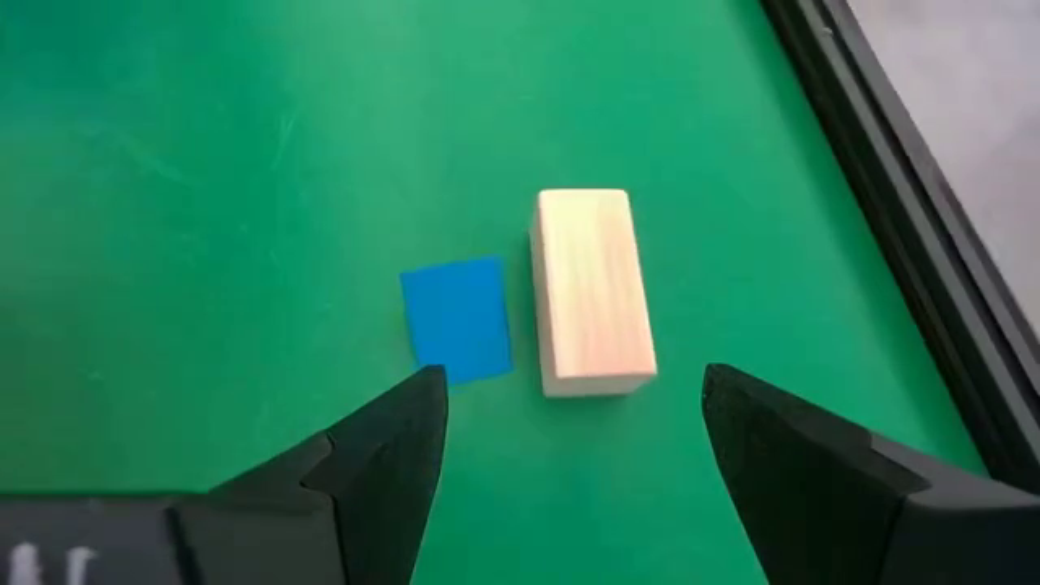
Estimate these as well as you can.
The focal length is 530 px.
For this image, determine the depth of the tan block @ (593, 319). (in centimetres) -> Approximately 15.0 centimetres
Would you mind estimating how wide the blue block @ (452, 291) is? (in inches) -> Approximately 1.1 inches
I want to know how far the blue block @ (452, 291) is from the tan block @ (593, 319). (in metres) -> Approximately 0.042 metres
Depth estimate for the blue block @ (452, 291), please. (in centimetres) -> Approximately 15.6 centimetres
